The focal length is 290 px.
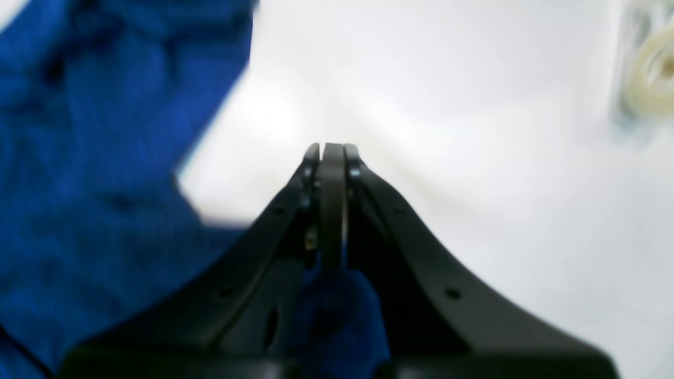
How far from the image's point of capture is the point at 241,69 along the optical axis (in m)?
0.156

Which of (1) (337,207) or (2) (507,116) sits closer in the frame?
(1) (337,207)

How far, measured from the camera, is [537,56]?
174 mm

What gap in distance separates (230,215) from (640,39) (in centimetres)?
27.6

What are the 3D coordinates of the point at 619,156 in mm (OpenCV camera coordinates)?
(178, -21, 180)

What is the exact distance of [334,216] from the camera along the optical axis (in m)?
0.094

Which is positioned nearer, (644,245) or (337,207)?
(337,207)

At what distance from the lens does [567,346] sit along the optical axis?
0.046 m

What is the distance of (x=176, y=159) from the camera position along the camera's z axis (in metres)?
0.143

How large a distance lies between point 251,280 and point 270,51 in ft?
0.450

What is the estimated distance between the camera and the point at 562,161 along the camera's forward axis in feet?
0.577

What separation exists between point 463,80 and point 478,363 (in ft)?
0.547

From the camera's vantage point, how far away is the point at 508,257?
0.571ft

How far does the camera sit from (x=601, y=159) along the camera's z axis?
7.03 inches

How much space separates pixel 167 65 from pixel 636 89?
26.5 centimetres

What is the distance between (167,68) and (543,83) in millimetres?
210

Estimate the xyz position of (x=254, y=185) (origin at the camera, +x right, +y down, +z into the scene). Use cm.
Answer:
(-4.6, -0.2, 15.8)

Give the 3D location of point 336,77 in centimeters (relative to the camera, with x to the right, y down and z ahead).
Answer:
(-0.1, -6.3, 16.2)

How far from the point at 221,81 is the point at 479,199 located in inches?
6.26

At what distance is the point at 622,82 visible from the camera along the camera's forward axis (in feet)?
0.586
